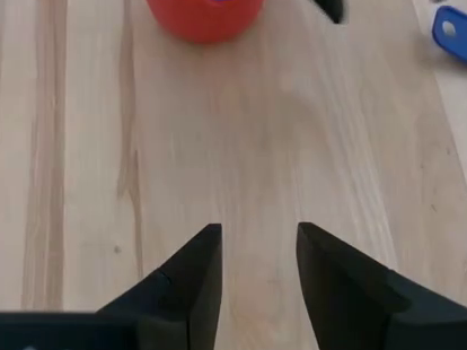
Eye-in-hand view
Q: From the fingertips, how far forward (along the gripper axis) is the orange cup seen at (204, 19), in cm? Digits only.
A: 12.9
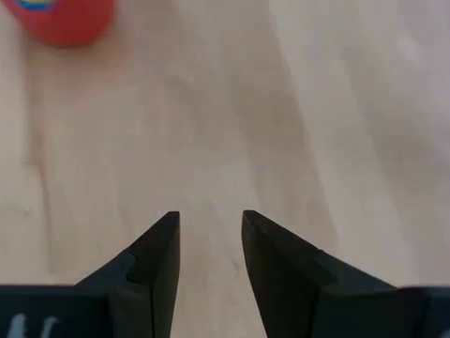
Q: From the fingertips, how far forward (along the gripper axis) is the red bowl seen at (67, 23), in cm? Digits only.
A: 12.9
